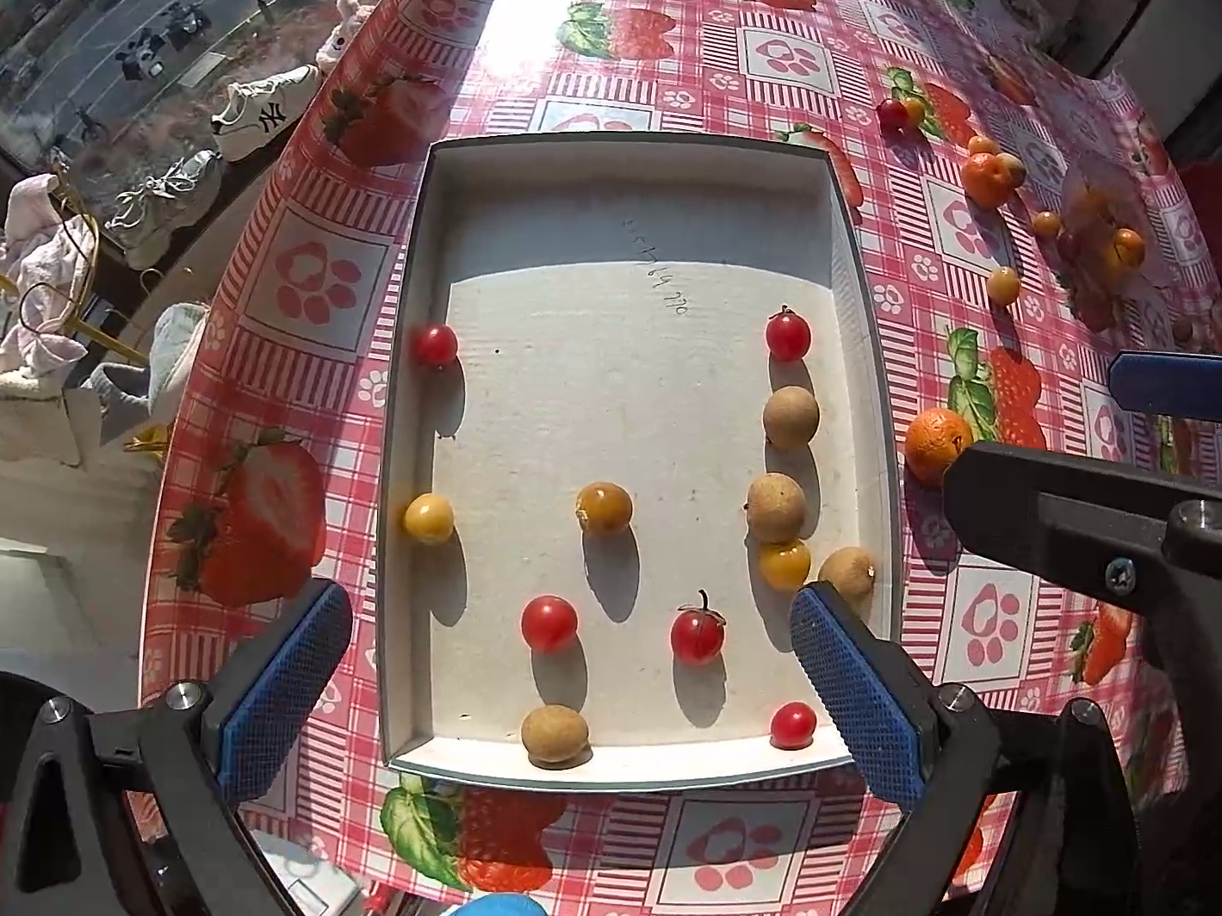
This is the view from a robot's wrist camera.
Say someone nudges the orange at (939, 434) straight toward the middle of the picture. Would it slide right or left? left
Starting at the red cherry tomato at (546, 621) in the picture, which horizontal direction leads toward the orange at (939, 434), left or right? right
